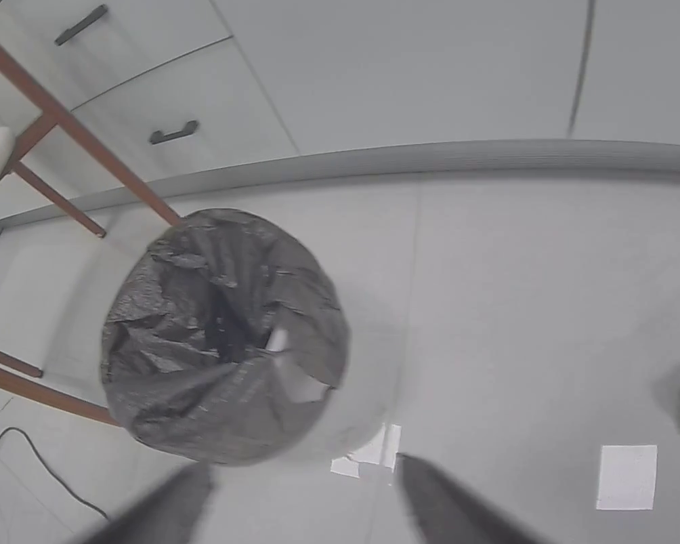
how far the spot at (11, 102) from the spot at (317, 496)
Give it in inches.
Approximately 34.0 in.

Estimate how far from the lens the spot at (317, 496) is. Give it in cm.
Approximately 40.6 cm.

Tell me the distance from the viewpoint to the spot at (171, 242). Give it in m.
Approximately 0.354 m.

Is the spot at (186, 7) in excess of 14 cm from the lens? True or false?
True.

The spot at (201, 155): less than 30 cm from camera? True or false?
False.

